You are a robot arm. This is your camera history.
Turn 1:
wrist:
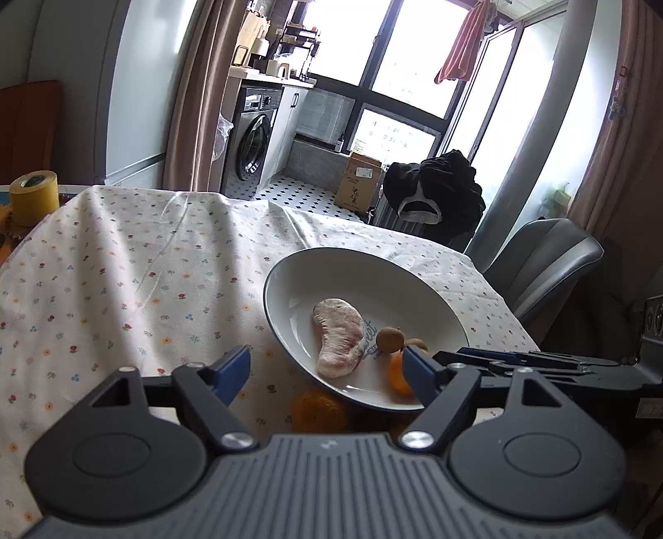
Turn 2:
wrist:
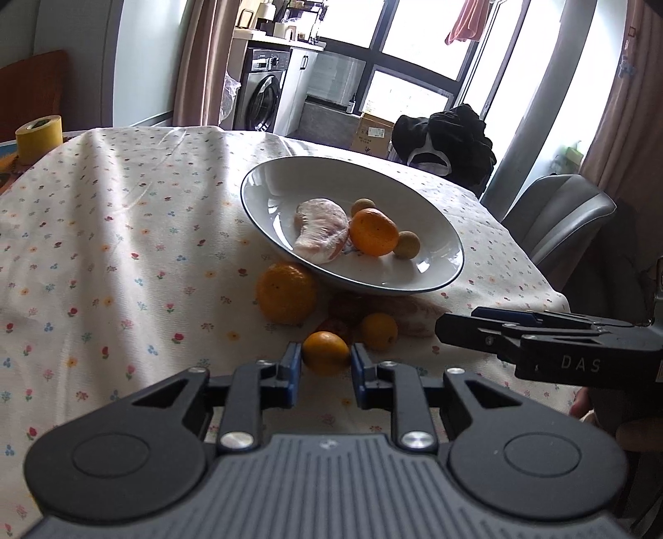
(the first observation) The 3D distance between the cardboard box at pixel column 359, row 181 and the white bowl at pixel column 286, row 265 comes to 226.7 cm.
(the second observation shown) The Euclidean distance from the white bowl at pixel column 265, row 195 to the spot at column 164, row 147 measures 20.9 cm.
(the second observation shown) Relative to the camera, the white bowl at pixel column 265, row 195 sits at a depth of 27.1 cm.
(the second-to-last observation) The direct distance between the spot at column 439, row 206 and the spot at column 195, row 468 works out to 126.5 cm.
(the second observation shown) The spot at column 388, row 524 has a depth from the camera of 3.8 cm.
